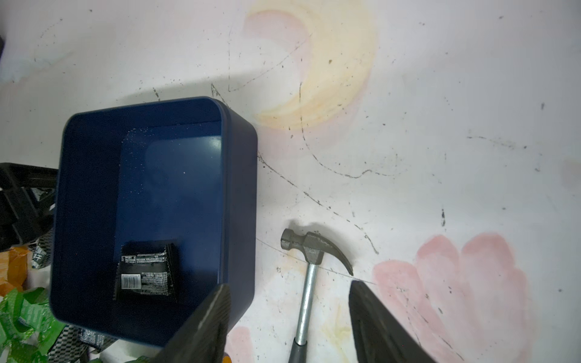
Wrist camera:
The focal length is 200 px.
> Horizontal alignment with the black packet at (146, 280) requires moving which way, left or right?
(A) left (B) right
A
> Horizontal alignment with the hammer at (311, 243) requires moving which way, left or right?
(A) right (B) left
A
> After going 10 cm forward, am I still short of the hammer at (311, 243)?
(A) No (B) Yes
A
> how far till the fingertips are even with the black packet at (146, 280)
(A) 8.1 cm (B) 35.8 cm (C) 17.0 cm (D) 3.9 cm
A
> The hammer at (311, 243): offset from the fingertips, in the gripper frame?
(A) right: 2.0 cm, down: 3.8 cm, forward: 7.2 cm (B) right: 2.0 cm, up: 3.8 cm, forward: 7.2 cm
A
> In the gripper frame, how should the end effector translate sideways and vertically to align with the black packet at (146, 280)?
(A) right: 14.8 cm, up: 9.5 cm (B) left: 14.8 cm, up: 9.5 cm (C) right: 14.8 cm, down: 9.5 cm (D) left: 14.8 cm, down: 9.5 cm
D
